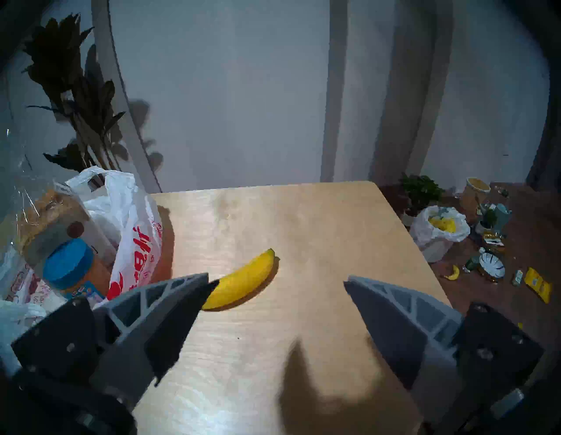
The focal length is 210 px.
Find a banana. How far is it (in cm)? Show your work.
Pixel: (243, 282)
Opposite edges: (233, 272), (247, 296)
Size in the image = sqrt((247 - 233)^2 + (296 - 272)^2) = 28 px
Physical size ≈ 3.6 cm
Distance = focal length * physical size / size in the image = 210 * 3.6 / 28 = 27.0 cm
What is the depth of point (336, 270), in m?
0.312
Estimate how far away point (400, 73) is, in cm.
126.1
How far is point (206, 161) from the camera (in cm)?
160.8
